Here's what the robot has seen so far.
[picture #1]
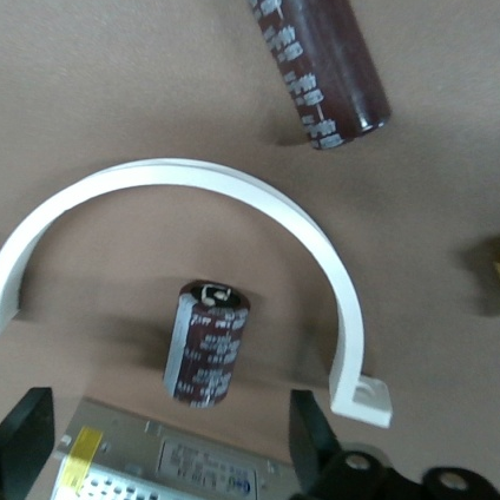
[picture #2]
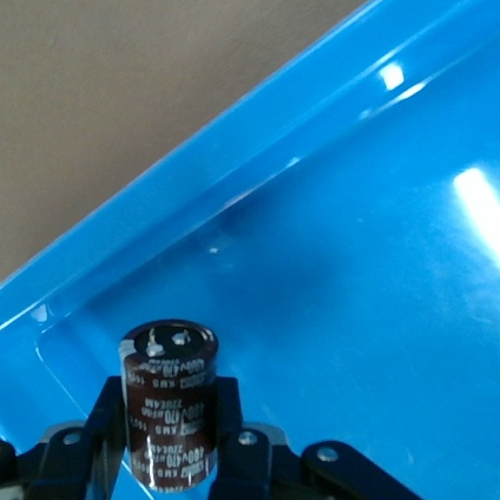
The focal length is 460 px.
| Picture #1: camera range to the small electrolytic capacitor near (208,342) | 183 millimetres |
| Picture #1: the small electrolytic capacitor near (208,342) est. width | 28 millimetres |
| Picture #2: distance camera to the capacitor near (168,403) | 130 millimetres |
